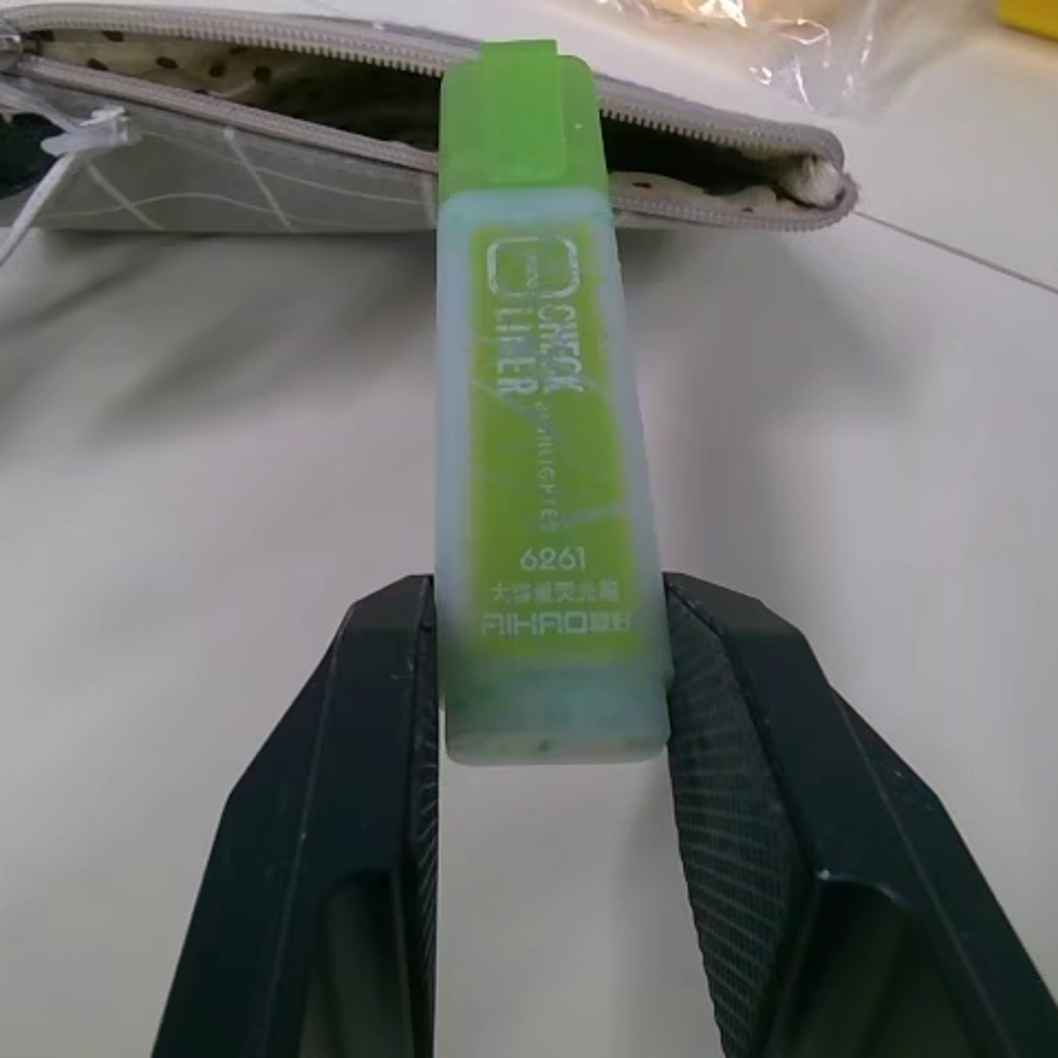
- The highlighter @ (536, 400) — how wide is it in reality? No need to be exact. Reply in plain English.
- For the highlighter @ (536, 400), the width is 2 cm.
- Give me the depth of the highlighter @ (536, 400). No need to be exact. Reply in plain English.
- The camera sees the highlighter @ (536, 400) at a depth of 10 cm.
